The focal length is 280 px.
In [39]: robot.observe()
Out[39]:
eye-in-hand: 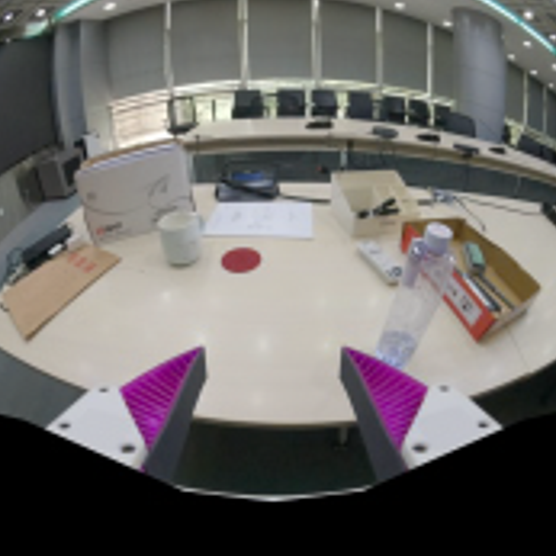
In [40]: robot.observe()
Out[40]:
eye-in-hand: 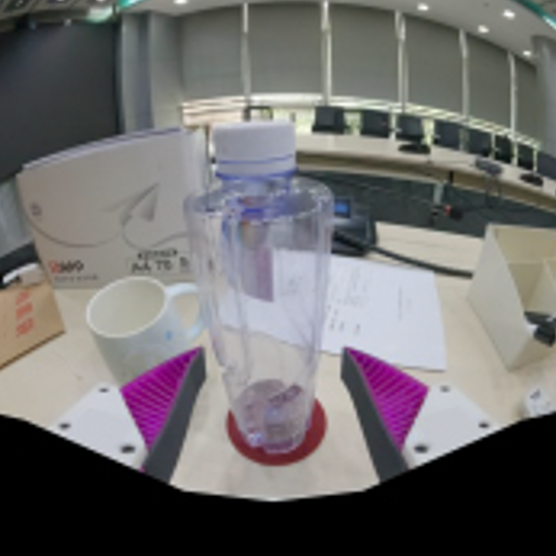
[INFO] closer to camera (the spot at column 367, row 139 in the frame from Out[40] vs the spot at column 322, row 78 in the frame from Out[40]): spot at column 367, row 139 in the frame from Out[40]
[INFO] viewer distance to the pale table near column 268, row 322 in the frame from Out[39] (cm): 49
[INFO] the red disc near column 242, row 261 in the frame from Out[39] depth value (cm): 63
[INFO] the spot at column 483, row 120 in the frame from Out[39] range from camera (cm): 296
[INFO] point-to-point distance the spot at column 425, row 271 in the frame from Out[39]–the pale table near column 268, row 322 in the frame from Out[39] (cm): 28
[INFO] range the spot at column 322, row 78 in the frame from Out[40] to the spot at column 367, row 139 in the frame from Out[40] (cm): 298
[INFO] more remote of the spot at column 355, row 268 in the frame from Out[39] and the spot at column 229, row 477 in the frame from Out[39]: spot at column 229, row 477 in the frame from Out[39]
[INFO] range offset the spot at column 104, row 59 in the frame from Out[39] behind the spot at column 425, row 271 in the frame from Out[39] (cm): 285
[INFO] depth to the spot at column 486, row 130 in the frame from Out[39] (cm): 301
